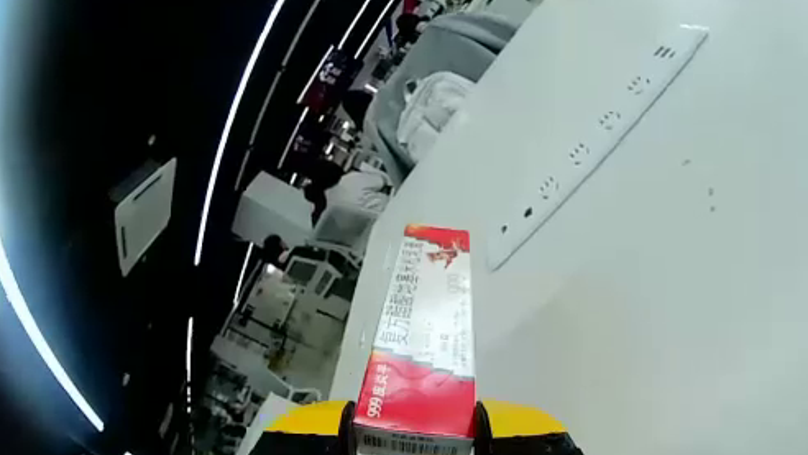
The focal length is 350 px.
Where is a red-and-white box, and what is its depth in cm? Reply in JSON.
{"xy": [416, 406], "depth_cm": 10.6}
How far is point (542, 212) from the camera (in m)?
0.29
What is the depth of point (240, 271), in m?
4.77
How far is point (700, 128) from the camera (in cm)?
15.7
